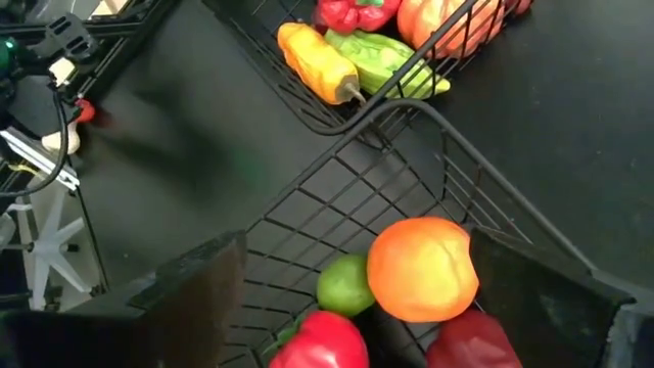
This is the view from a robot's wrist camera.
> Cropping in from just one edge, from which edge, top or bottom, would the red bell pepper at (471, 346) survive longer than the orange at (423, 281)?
top
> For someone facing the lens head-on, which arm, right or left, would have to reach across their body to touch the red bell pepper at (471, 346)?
right
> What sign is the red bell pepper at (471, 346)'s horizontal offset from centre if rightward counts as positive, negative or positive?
positive
